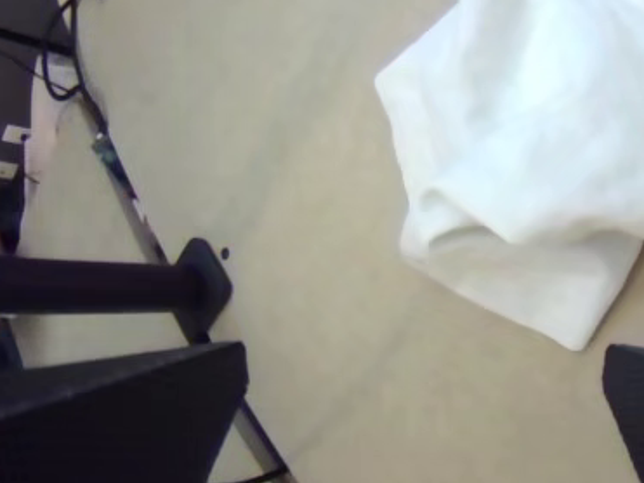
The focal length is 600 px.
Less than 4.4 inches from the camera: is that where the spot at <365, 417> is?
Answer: No
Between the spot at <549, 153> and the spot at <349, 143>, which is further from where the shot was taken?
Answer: The spot at <349, 143>
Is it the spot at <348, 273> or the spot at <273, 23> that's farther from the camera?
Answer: The spot at <273, 23>
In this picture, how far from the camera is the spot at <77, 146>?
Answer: 19.2 inches
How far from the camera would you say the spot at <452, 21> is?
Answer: 8.9 inches
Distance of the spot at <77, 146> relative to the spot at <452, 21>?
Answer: 14.7 inches
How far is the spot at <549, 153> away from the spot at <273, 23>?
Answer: 8.5 inches
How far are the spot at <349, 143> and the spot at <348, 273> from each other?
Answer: 2.5 inches
